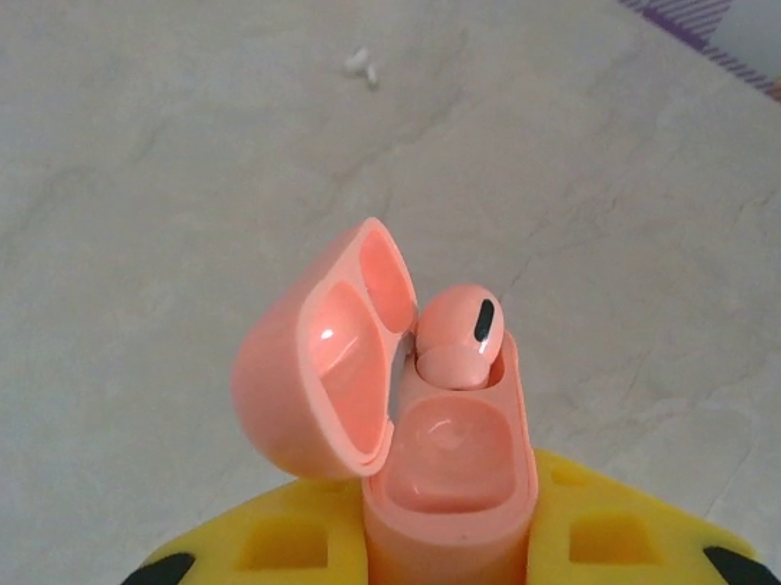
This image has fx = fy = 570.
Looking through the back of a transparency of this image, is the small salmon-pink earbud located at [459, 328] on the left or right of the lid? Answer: Left
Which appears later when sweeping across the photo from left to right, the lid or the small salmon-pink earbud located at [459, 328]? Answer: The small salmon-pink earbud
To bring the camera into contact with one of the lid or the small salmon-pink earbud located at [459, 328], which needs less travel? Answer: The lid
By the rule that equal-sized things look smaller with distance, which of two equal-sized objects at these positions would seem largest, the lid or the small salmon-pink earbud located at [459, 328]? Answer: The lid
